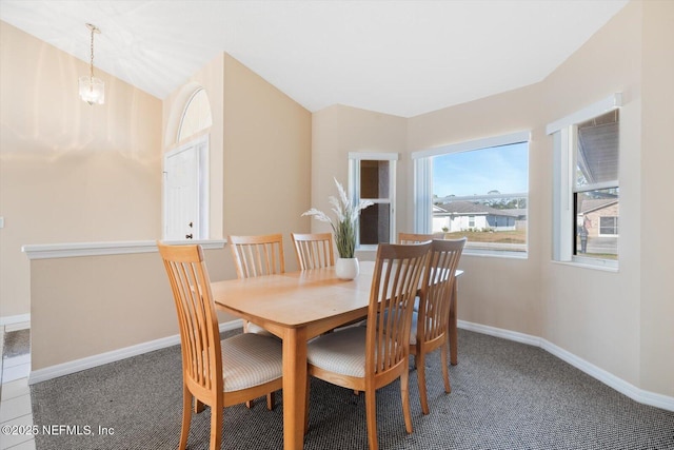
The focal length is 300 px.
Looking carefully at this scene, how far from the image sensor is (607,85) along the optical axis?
84.5 inches

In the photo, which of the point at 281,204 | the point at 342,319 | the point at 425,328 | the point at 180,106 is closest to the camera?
the point at 342,319

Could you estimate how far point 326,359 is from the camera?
1.44m

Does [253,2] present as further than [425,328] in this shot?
Yes

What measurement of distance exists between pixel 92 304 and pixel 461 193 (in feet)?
11.8

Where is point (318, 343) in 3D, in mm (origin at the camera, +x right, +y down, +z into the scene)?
(-98, 624, 1594)

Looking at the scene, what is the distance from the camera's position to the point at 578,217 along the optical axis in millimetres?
2518

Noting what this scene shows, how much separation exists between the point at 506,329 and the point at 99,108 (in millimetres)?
5581

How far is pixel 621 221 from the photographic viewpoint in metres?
2.03

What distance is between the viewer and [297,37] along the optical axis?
276cm

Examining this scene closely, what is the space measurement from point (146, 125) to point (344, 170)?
3108mm

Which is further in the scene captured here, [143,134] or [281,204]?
[143,134]

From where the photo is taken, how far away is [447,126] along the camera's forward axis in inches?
133

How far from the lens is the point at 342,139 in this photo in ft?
11.9

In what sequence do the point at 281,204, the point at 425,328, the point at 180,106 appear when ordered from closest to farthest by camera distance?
the point at 425,328, the point at 281,204, the point at 180,106

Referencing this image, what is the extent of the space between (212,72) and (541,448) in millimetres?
4082

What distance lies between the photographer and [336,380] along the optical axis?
4.63 ft

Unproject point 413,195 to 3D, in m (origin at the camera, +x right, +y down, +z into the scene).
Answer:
(0.93, -0.36, 3.67)

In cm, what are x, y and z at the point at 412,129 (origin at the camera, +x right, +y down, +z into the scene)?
(92, -118, 370)

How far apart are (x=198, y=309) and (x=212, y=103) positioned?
2.72 metres

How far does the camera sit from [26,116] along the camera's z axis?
347 cm

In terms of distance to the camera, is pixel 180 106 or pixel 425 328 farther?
pixel 180 106

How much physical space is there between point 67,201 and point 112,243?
2.06 meters
